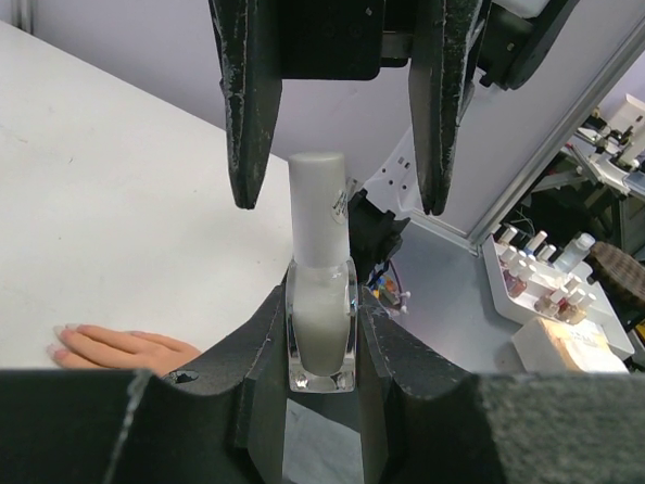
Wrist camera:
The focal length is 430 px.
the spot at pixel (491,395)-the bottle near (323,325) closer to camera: the spot at pixel (491,395)
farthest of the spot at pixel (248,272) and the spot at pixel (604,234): the spot at pixel (604,234)
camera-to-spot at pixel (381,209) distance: 53.7 cm
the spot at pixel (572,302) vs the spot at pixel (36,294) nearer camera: the spot at pixel (36,294)
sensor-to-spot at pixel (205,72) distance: 82.6 cm
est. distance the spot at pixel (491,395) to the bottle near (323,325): 8.4 cm
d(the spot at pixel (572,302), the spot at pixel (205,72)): 81.7 cm
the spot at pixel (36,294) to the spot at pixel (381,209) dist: 39.5 cm
